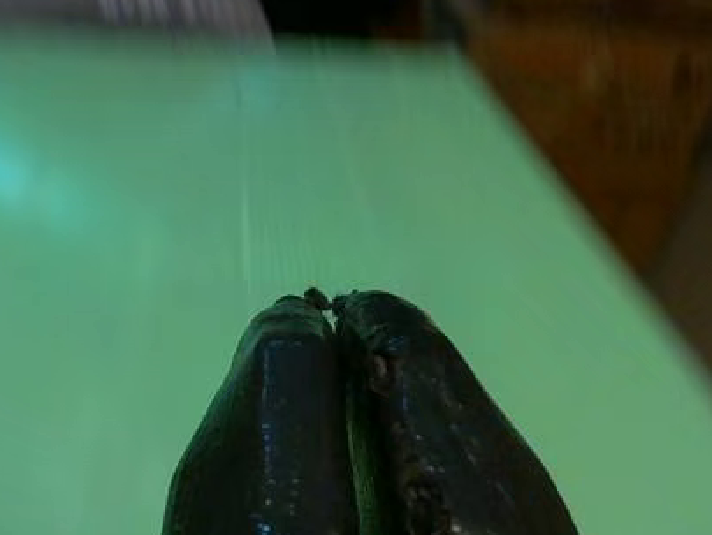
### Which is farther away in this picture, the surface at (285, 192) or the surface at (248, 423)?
I think the surface at (285, 192).

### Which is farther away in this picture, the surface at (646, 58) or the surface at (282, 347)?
I think the surface at (646, 58).

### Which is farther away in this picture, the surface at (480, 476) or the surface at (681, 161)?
I think the surface at (681, 161).

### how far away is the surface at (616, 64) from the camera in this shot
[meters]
Depth: 0.834 m.

